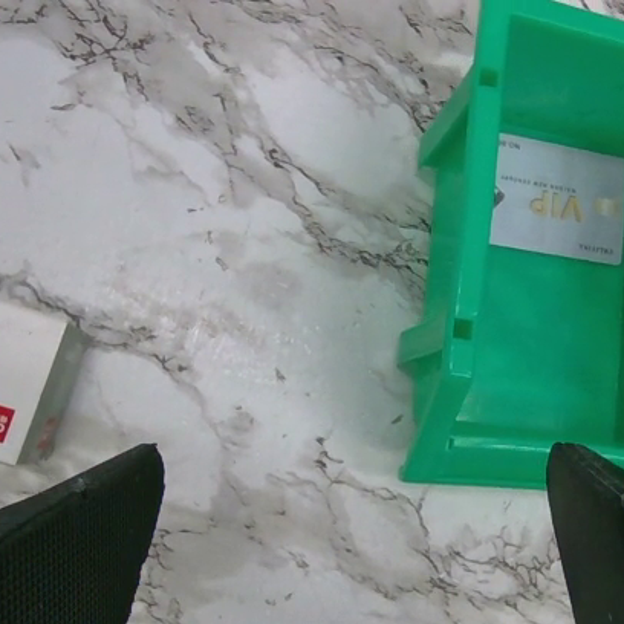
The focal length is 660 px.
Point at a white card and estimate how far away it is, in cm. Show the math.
Location: (563, 184)
Opposite edges: (551, 254), (569, 147)
Size in pixels = √((569 - 551)² + (254 - 147)²) = 109 px
Actual size ≈ 5.3 cm
Distance from the camera = focal length × actual size / size in pixels = 660 × 5.3 / 109 = 32.1 cm
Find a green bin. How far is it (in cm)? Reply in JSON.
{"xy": [581, 347], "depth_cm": 31.6}
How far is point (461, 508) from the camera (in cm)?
30.0
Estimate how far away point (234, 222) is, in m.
0.287
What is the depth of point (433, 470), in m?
0.271
